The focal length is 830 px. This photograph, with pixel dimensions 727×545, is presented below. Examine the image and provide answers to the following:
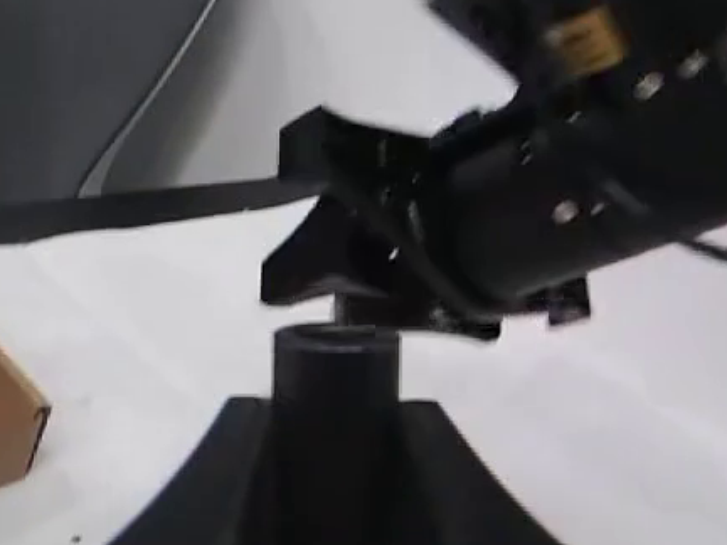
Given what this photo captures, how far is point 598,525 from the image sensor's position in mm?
533

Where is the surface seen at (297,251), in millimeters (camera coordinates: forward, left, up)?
(312, 25, 8)

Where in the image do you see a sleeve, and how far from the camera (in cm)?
(334, 492), 10.2 cm

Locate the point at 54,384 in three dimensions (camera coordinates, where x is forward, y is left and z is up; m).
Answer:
(0.472, 0.176, -0.064)

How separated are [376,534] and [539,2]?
0.561ft

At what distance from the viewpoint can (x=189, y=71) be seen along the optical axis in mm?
1030

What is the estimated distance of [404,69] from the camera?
831 mm

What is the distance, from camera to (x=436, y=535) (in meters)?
0.086

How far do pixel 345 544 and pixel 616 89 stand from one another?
17.0 cm

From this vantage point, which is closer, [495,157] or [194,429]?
[495,157]

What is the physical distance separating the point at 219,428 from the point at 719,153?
0.177m

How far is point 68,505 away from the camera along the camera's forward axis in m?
0.402

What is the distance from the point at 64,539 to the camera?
1.266 ft

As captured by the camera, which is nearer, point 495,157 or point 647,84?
point 647,84

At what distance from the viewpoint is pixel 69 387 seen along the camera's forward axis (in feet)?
1.553

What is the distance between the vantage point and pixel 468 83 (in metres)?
0.790

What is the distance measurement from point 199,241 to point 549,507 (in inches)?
13.22

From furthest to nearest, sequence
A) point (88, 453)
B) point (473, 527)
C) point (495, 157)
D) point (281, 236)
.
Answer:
point (281, 236), point (88, 453), point (495, 157), point (473, 527)
